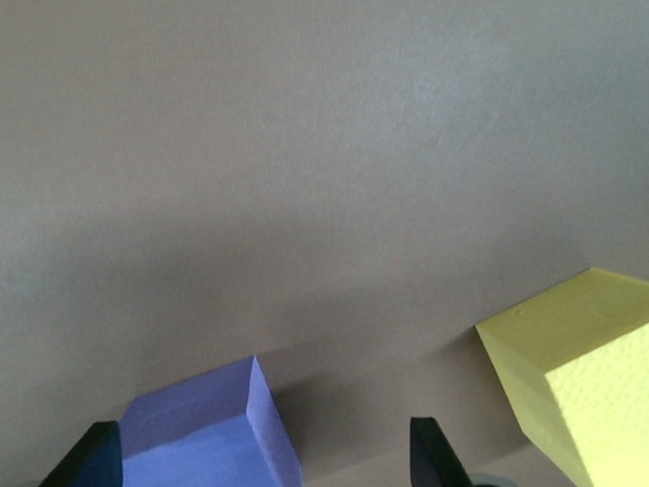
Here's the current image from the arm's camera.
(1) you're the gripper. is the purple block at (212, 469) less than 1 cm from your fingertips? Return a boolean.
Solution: false
